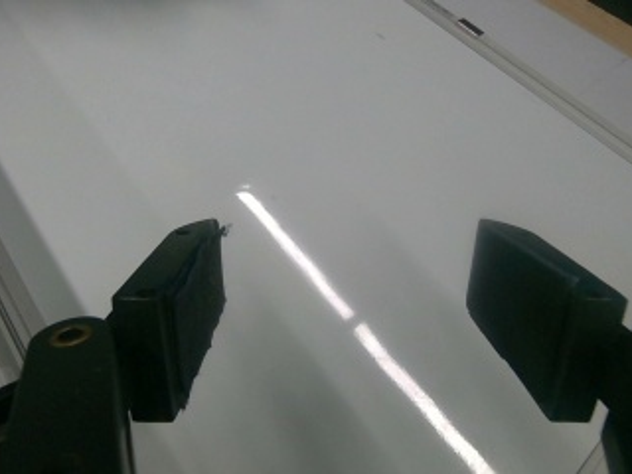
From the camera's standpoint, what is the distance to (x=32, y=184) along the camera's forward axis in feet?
0.555

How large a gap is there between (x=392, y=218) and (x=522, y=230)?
95mm

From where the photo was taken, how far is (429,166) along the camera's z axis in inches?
8.21

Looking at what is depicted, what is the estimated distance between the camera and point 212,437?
0.433 feet

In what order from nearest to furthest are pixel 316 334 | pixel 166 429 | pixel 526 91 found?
pixel 166 429 → pixel 316 334 → pixel 526 91

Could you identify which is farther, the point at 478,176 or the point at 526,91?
the point at 526,91

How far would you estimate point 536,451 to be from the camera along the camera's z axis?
14.5 cm

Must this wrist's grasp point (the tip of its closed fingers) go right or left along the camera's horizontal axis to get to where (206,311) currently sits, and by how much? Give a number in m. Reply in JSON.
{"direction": "left", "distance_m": 0.031}

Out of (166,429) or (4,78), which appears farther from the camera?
(4,78)

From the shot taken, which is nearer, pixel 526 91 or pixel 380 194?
pixel 380 194

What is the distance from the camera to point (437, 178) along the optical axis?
20.5 cm

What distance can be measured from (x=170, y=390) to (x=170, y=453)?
0.230 feet

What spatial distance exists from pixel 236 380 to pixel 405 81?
184 mm

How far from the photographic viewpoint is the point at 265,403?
14.0cm

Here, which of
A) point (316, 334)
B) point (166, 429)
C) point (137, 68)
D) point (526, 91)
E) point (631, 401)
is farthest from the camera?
point (526, 91)

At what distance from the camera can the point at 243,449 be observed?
13.2cm

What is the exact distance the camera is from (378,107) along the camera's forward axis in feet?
0.740

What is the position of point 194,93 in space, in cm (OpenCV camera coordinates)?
(-6.0, -7.1, 21.1)

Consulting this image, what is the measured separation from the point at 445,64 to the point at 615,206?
12.1cm

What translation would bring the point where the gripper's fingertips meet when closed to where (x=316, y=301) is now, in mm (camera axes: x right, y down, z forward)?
(-8, 16, 50)

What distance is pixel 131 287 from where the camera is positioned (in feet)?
0.233

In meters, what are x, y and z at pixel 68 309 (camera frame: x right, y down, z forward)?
(-0.085, 0.025, 0.146)

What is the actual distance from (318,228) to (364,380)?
2.50 inches

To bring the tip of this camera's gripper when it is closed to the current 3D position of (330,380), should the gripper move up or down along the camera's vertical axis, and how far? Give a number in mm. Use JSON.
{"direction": "down", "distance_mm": 41}

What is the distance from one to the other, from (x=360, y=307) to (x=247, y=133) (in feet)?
0.322

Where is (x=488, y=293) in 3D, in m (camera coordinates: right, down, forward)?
(0.039, 0.013, 0.096)

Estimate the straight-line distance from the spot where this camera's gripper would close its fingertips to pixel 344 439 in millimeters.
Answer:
62
